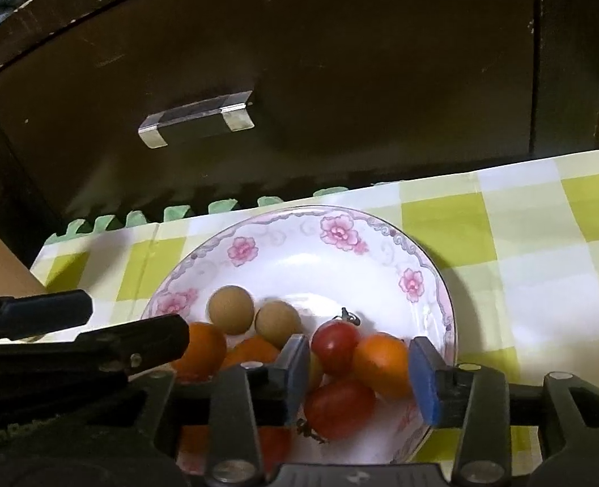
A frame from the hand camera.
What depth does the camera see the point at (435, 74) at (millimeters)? It's roughly 226 millimeters from the lens.
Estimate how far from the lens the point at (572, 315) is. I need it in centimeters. The point at (572, 315) sits about 18.4 centimeters away.
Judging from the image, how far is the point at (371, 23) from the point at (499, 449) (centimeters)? Roughly 22.0 centimeters in a straight line.
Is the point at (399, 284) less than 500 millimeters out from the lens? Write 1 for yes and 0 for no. 1
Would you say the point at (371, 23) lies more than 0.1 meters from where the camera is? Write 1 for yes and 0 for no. 1
